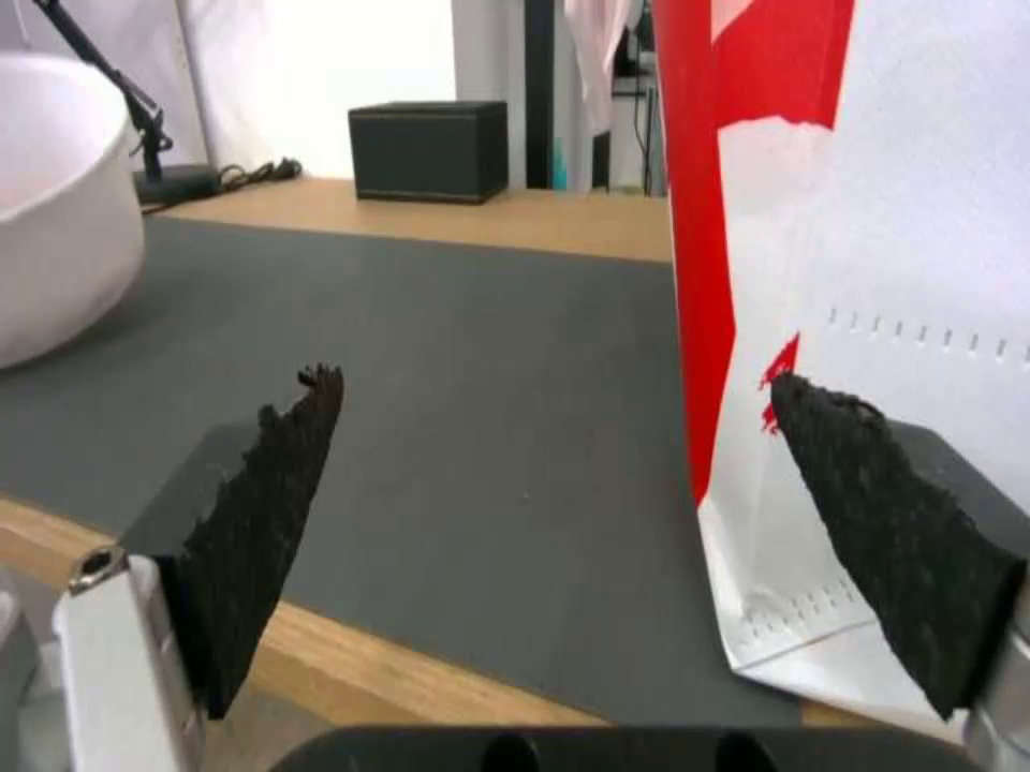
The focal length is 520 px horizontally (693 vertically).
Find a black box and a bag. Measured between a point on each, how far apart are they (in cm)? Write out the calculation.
Black box: at (420, 151), depth ≈ 73.0 cm
Bag: at (849, 135), depth ≈ 13.6 cm
Offset in the image plane ≈ 29.6 cm
Depth offset = 73.0 - 13.6 = 59.4 cm
Straight-line distance = √(offset in the image plane² + depth offset²) = √(29.6² + 59.4²) = 66.4 cm
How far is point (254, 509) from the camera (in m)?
0.09
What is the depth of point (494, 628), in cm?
20.6
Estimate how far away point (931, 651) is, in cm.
8.5
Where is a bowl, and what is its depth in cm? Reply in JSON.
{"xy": [70, 207], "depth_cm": 38.0}
